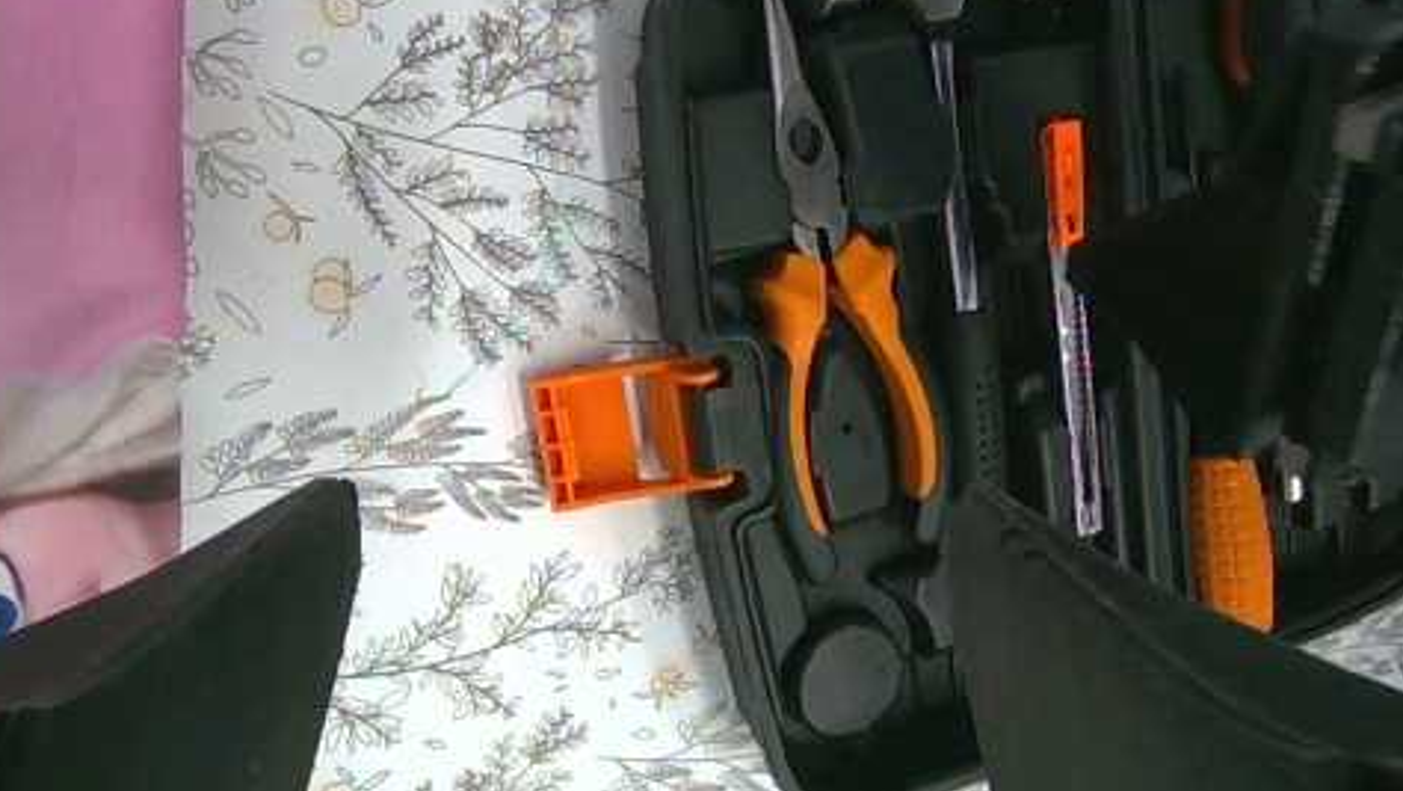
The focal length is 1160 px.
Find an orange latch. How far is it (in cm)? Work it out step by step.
Location: (587, 422)
Endpoints: (539, 445), (688, 422)
Apparent size = √((688 - 539)² + (445 - 422)²) = 151 px
Real size ≈ 4.0 cm
Distance = focal length · real size / apparent size = 1160 · 4.0 / 151 = 30.7 cm
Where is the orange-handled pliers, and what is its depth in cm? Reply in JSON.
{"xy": [797, 294], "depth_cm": 30.5}
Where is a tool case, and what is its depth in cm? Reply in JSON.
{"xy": [1099, 37], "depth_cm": 32.8}
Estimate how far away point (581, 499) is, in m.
0.308
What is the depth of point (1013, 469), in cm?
34.8
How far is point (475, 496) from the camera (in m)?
0.306
